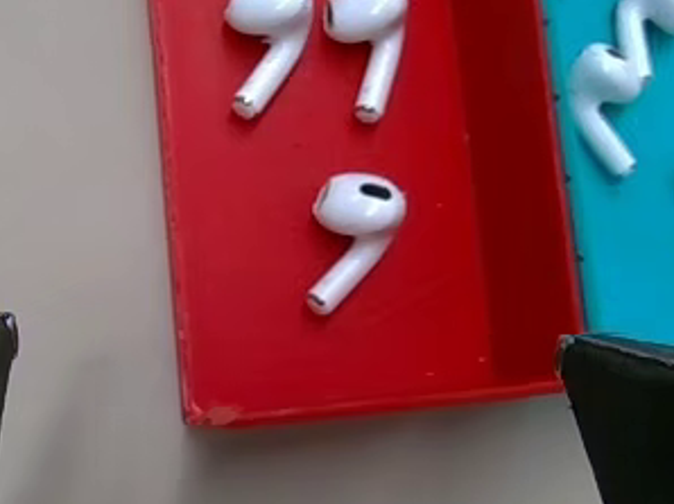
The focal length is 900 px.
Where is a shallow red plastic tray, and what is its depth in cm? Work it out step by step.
Position in the image: (458, 319)
Edges: (158, 93), (544, 60)
Size in the image = sqrt((544 - 158)^2 + (93 - 60)^2) = 387 px
Physical size: about 7.9 cm
Distance = focal length * physical size / size in the image = 900 * 7.9 / 387 = 18.4 cm
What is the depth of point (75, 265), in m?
0.180
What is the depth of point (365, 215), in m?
0.183
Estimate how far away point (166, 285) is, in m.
0.184
